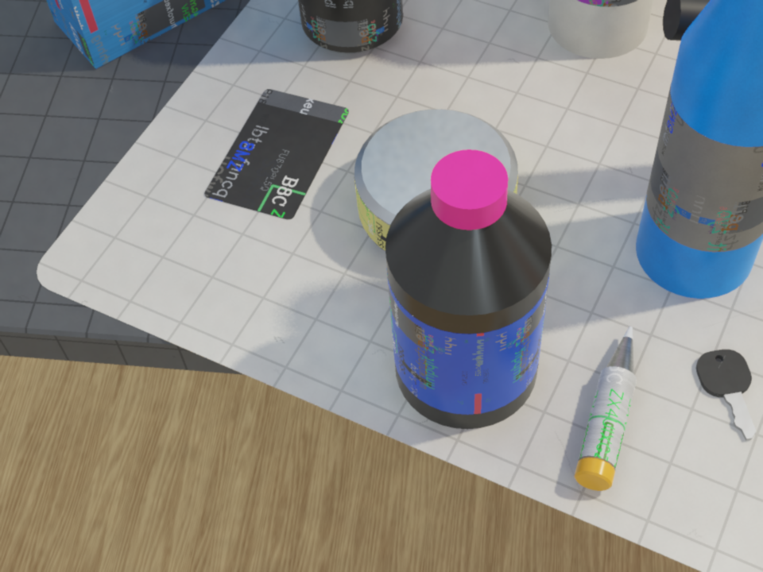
Query: What's the range from the camera to the bottle at pixel (467, 293)? No need to be exact.
Result: Approximately 18 inches.
Query: I'd like the distance from the camera to the marker at pixel (608, 419). No need to be exact.
Result: It's about 20 inches away.
Query: what depth is pixel (419, 179) at
No need to be exact.
Result: 23 inches from the camera.
Query: what depth is the key at pixel (728, 384) at
No need to be exact.
Result: Roughly 21 inches.
Query: From the camera's point of view, is pixel (648, 352) or the card at pixel (277, 154) farther away?
Result: The card at pixel (277, 154) is deeper.
